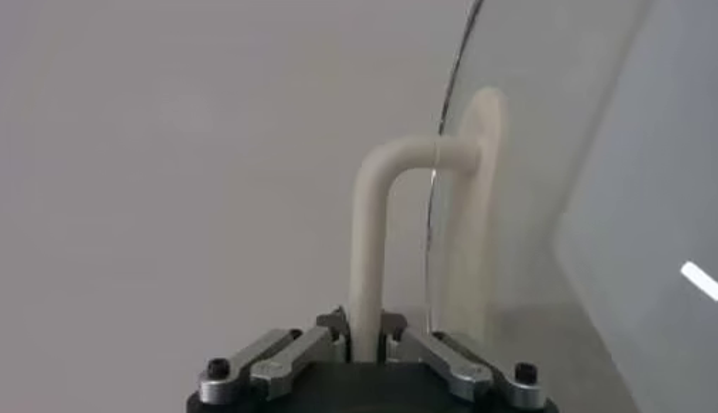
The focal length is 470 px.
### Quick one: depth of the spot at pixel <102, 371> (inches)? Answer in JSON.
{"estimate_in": 22.5}

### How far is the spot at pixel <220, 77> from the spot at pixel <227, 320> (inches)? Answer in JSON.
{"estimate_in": 12.3}

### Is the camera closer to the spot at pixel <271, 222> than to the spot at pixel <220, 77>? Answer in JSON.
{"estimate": false}

